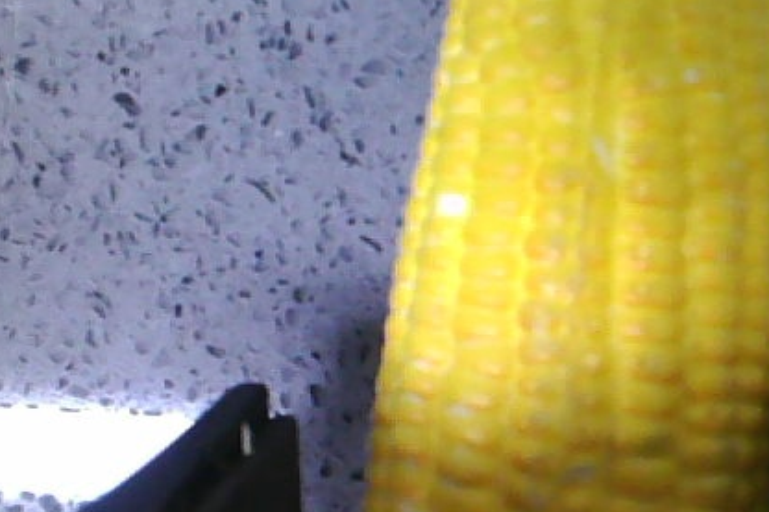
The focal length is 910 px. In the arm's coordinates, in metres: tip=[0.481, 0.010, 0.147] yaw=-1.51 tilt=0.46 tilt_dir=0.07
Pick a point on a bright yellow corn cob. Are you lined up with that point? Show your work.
Bright yellow corn cob: pixel (568, 503)
Spot straight below the gripper: (538, 444)
Gap right in the picture ≈ 0.003 m
Gap up in the picture ≈ -0.003 m
Picture right, in the arm's axes = (cos(yaw), sin(yaw)) = (cos(-1.51), sin(-1.51)) = (0.061, -0.998)
Picture up, in the arm's axes = (-sin(yaw), cos(yaw)) = (0.998, 0.061)
Move = gap right × picture right + gap up × picture up = 0.003 × (0.061, -0.998) + (-0.003) × (0.998, 0.061) = (-0.003, -0.003) m
Target = tip + move = (0.481, 0.010) + (-0.003, -0.003) = (0.478, 0.007) m
Distance to move = √((-0.003)² + (-0.003)²) = 0.004 m
Lined up (within 0.02 m)? 0.004 < 0.02, so yes
